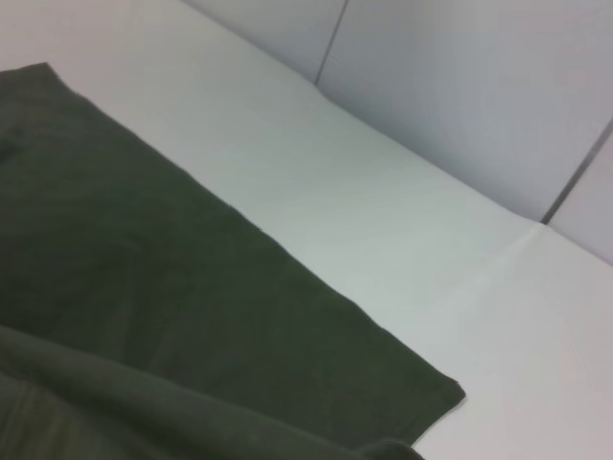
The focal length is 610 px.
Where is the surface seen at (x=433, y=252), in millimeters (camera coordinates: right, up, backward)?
(138, -24, -662)

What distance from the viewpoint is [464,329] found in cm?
56.3

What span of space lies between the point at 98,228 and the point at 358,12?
549 millimetres

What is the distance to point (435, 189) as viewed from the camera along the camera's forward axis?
0.80 metres

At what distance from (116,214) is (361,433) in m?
0.27

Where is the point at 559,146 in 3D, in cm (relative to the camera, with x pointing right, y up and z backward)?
(32.1, 10.6, -78.1)

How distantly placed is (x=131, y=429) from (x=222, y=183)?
12.27 inches

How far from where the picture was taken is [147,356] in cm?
40.6

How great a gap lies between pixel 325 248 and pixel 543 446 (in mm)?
252

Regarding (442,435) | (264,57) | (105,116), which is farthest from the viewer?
(264,57)

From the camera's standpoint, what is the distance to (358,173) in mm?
759

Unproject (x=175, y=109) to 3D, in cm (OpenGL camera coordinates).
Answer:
(-15.4, 14.3, -72.4)

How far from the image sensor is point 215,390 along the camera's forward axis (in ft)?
1.32

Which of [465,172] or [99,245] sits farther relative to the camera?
[465,172]

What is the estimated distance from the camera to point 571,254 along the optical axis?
78.6 centimetres

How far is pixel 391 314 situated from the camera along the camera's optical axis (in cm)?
54.0

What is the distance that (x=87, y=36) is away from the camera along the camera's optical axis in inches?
31.60

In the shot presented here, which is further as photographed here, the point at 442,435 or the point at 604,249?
the point at 604,249

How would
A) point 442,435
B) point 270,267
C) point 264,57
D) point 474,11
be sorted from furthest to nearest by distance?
point 264,57 → point 474,11 → point 270,267 → point 442,435

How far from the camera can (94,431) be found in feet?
1.15

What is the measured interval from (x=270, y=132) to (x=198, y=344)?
0.39m

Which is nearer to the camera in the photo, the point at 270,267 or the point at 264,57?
the point at 270,267

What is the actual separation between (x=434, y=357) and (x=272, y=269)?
15.7 centimetres
